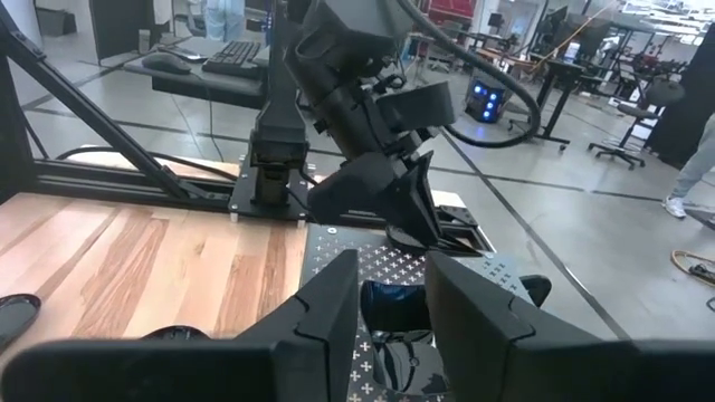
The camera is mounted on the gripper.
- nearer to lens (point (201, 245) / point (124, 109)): point (201, 245)
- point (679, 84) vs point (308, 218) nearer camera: point (308, 218)
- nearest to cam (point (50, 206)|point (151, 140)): point (50, 206)
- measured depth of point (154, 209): 23 inches
